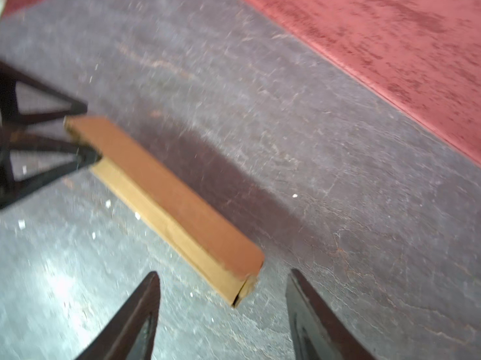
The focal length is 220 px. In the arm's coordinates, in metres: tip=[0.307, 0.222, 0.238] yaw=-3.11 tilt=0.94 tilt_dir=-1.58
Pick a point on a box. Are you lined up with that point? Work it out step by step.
Box: pixel (175, 199)
Where the gripper would land if lowered straight down: (208, 280)
Offset right in the picture ~ -0.030 m
Offset up in the picture ~ 0.055 m
Picture right, in the arm's axes = (cos(yaw), sin(yaw)) = (cos(-3.11), sin(-3.11)) = (-1.000, -0.032)
Picture up, in the arm's axes = (-sin(yaw), cos(yaw)) = (0.032, -1.000)
Move = offset right * picture right + offset up * picture up = -0.030 * (-1.000, -0.032) + 0.055 * (0.032, -1.000) = (0.032, -0.054) m
Target = tip + move = (0.307, 0.222) + (0.032, -0.054) = (0.339, 0.168) m
Distance to move = sqrt(0.032**2 + (-0.054)**2) = 0.063 m
Lined up (within 0.02 m)? 0.063 >= 0.02, so no
